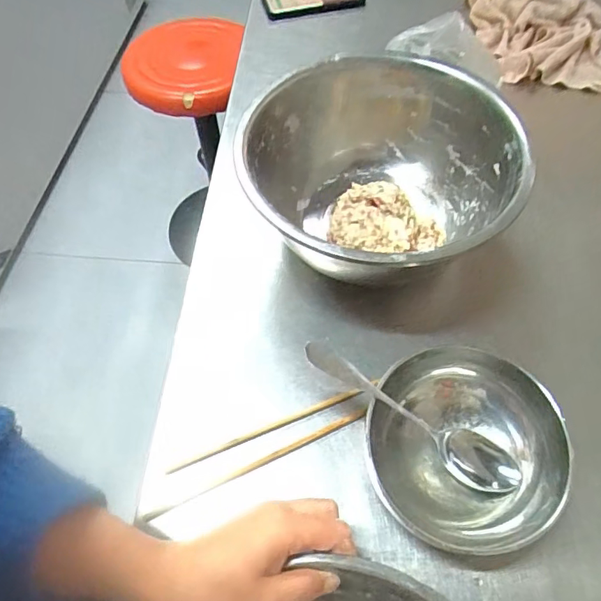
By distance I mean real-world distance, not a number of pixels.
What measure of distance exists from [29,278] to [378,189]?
1.275 m

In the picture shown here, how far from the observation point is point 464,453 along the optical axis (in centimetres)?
41.4

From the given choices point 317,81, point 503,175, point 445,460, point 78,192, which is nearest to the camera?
point 445,460

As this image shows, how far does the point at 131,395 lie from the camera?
143.4 centimetres

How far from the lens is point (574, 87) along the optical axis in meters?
0.712

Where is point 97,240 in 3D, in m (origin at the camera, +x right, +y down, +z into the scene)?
(-0.611, -0.182, 1.525)

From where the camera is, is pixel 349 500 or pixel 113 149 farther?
pixel 113 149

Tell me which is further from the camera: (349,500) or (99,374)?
(99,374)

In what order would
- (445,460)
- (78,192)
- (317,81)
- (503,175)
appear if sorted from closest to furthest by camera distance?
1. (445,460)
2. (503,175)
3. (317,81)
4. (78,192)

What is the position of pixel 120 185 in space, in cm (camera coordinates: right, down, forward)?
(-58.9, -37.4, 165.1)

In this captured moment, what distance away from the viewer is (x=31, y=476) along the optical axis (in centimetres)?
27.6

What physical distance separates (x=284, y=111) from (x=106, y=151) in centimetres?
133.3

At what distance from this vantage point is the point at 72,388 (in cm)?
141.7

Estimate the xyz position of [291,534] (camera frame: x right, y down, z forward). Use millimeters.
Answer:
(-6, 141, 306)

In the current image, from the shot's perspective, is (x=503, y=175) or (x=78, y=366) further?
(x=78, y=366)

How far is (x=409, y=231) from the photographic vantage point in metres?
0.521

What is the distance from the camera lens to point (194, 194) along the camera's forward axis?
61.44 inches

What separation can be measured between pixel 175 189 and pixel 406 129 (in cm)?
114.3

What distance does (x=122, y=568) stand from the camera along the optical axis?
0.274 m

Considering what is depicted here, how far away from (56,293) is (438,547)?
53.74 inches

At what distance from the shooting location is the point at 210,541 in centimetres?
29.7

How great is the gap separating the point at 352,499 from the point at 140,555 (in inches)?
7.99

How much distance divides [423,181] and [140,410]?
1134 millimetres
